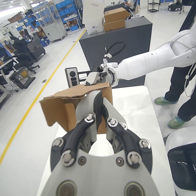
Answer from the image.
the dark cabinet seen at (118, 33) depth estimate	85.0 cm
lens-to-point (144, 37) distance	84.4 cm
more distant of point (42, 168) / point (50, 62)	Point (50, 62)
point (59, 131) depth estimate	56.7 cm
